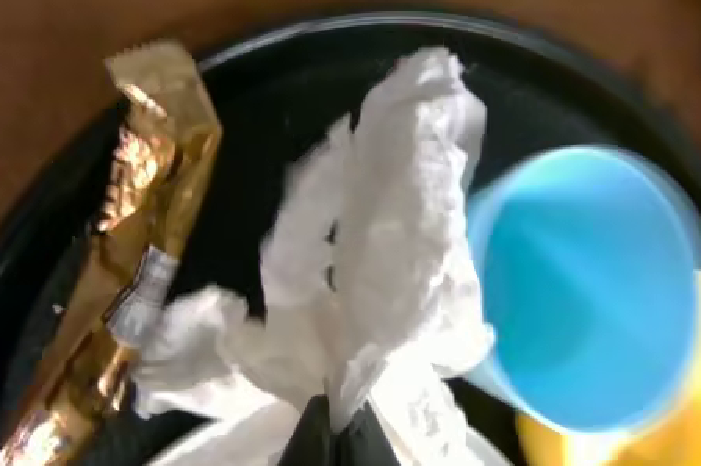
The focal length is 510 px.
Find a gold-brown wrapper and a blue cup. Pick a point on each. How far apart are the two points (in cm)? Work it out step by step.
Gold-brown wrapper: pixel (171, 133), depth ≈ 15.5 cm
Blue cup: pixel (590, 247), depth ≈ 16.9 cm
Difference in the image plane ≈ 14.0 cm
Depth difference = 16.9 − 15.5 = 1.4 cm
Distance = √(difference in the image plane² + depth difference²) = √(14.0² + 1.4²) = 14.1 cm
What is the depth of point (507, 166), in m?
0.23
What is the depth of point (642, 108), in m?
0.23
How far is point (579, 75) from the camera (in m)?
0.23
